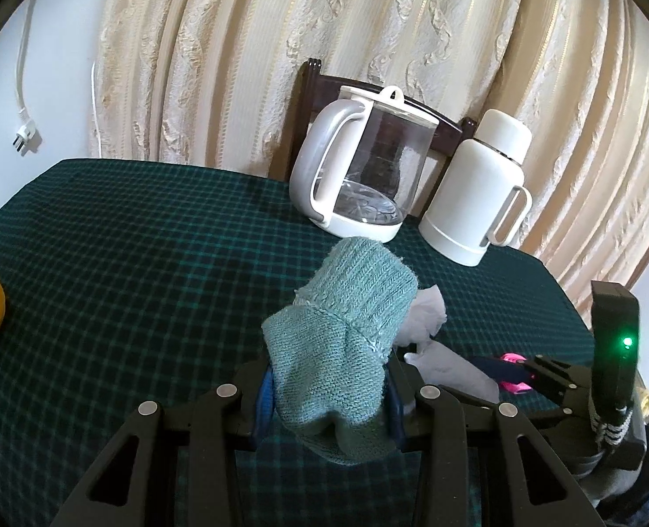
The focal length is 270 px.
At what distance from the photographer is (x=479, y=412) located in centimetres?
6.5

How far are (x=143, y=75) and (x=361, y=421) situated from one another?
2.032 feet

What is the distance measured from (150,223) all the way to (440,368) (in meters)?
0.328

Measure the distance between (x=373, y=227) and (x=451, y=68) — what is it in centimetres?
45.3

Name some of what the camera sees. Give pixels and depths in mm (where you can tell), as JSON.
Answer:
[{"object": "glass kettle", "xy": [361, 165]}, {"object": "green checked tablecloth", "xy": [128, 253], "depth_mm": 220}, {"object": "teal knitted sock", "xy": [344, 350], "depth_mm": 82}]

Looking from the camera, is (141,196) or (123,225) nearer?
(123,225)

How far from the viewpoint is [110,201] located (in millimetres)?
270

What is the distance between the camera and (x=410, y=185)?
0.338 meters

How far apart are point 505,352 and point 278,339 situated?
0.298 meters

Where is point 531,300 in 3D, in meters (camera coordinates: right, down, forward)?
(0.372, 0.063, 0.381)

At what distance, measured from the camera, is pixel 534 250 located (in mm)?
665

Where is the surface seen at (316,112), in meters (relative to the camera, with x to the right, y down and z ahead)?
(-0.017, -0.310, 0.496)

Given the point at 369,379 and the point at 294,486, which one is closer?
the point at 369,379

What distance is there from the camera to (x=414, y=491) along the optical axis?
0.129 metres

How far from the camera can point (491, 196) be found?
0.323 meters

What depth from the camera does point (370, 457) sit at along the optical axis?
0.074 meters

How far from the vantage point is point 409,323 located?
204 mm
